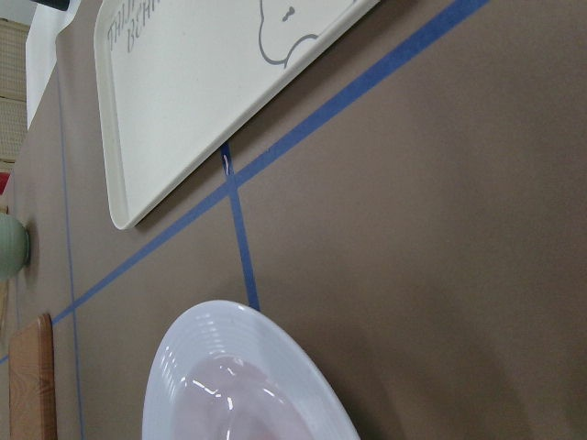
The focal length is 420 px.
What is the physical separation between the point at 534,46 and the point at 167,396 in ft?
0.921

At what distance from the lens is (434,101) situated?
17.8 centimetres

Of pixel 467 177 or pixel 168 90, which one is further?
pixel 168 90

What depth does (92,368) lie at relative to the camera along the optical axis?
0.506 meters

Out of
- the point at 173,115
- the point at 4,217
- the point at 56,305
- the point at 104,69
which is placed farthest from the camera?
the point at 4,217

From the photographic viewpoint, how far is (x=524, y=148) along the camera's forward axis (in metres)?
0.151

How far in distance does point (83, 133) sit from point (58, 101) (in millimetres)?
158

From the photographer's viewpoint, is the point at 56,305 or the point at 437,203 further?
the point at 56,305

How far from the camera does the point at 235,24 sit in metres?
0.290

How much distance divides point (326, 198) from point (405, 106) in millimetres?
62

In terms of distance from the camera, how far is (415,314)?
7.16 inches

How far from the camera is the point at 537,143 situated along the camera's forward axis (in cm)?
14.8

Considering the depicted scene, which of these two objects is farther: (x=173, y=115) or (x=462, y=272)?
(x=173, y=115)

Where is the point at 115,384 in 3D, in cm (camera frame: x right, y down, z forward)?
(-19.0, 17.5, 44.8)

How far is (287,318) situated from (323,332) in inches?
1.13

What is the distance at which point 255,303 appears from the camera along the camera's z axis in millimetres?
267

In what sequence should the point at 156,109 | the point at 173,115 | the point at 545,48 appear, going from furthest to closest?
the point at 156,109
the point at 173,115
the point at 545,48

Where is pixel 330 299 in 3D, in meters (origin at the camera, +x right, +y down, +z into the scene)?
(0.019, 0.042, 0.219)

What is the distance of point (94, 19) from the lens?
0.536m

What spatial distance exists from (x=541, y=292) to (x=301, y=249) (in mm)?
122

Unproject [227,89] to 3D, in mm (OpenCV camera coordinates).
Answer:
(-47, -90, 295)

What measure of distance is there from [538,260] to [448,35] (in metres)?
0.097

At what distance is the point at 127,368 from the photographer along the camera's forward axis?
423 mm
